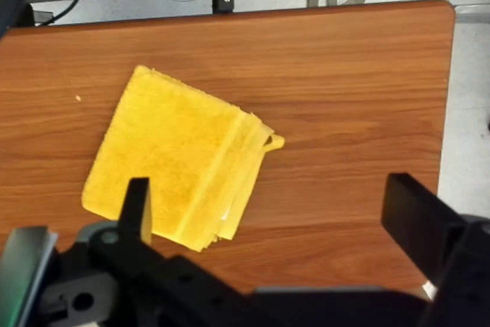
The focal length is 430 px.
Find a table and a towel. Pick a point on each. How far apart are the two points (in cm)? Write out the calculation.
Table: at (335, 89), depth: about 49.0 cm
Towel: at (171, 143), depth: about 48.6 cm
Offset in the image plane: about 19.6 cm
Depth offset = 49.0 - 48.6 = 0.4 cm
Distance = sqrt(offset in the image plane^2 + depth offset^2) = sqrt(19.6^2 + 0.4^2) = 19.6 cm
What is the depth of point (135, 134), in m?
0.485
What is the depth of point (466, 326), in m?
0.074
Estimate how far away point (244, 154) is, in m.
0.484
